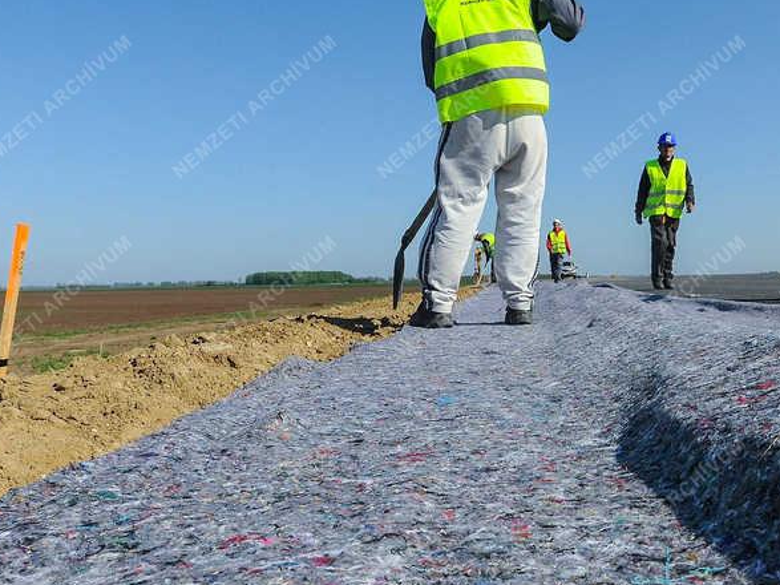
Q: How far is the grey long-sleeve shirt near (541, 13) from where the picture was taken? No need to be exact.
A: 389 cm from the camera.
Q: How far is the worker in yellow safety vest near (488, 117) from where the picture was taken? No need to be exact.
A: 387 cm from the camera.
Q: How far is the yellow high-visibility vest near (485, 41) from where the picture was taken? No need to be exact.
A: 378 cm from the camera.
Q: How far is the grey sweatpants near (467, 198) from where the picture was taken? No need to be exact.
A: 400 cm from the camera.
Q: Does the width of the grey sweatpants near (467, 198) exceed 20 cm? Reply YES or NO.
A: YES
